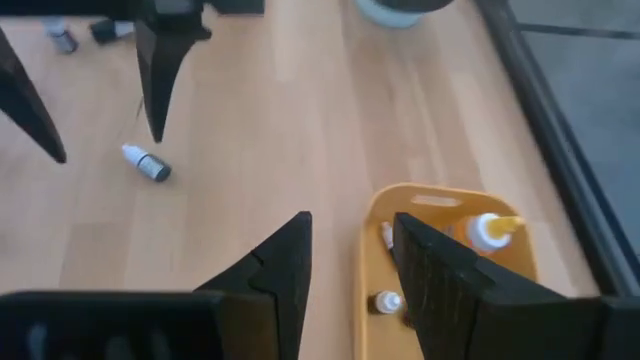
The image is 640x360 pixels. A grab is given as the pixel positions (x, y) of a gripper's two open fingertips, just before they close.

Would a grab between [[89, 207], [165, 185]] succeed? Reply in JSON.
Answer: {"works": false, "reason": "slips"}

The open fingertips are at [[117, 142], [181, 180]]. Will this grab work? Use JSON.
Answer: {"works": true}

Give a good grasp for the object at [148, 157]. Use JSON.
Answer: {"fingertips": [[131, 180], [160, 149]]}

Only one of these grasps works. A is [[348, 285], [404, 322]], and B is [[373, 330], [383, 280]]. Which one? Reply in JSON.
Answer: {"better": "B", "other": "blocked"}

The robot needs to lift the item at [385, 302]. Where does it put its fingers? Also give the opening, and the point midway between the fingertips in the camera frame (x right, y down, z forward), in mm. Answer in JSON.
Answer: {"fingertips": [[370, 281], [384, 325]], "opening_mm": 38, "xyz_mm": [53, 112, 291]}

